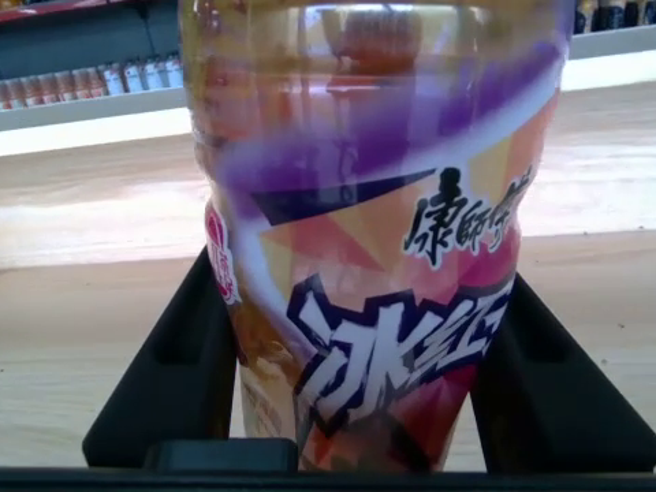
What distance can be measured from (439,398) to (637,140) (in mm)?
379

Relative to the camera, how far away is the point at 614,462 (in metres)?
0.064

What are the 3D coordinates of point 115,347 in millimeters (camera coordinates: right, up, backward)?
(-164, -79, -343)

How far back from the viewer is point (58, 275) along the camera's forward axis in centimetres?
45.9

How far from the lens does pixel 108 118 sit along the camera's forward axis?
1.035ft

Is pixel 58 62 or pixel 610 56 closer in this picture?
pixel 610 56

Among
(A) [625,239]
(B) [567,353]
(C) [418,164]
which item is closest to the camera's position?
(C) [418,164]

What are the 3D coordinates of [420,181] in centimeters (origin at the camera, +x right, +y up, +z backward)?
(1.3, 0.9, -6.2)

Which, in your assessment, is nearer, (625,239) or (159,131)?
(159,131)

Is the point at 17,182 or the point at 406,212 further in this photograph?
the point at 17,182

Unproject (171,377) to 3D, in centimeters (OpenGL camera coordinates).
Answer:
(-2.7, -2.3, -7.6)

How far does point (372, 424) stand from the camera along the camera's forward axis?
0.084 m

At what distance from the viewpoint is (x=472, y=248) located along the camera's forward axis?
70 mm

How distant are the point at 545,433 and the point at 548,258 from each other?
0.356m

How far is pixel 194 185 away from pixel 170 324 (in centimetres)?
36.4

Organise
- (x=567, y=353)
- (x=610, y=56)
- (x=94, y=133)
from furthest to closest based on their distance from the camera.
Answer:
(x=94, y=133) > (x=610, y=56) > (x=567, y=353)

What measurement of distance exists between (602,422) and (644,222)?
41.1 cm

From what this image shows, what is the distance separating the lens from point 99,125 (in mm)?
316

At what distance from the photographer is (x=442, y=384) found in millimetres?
84

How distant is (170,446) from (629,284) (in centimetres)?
37.7

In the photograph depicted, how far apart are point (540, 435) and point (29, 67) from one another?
7.793 feet

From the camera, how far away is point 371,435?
0.281 ft

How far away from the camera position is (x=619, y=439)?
67 millimetres
